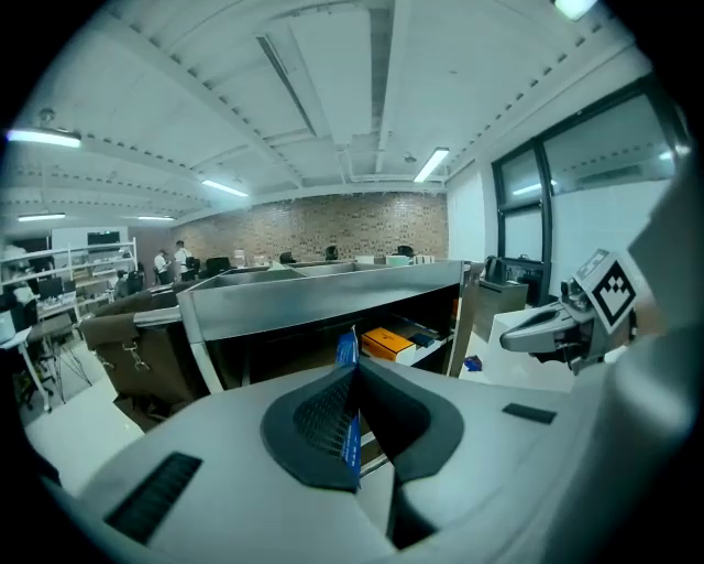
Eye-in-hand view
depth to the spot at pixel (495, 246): 233.9 centimeters.
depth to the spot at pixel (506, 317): 114.3 centimeters.
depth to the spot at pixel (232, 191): 256.4 centimeters.
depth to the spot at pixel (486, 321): 169.5 centimeters.
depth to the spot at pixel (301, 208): 347.9 centimeters.
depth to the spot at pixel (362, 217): 352.0 centimeters.
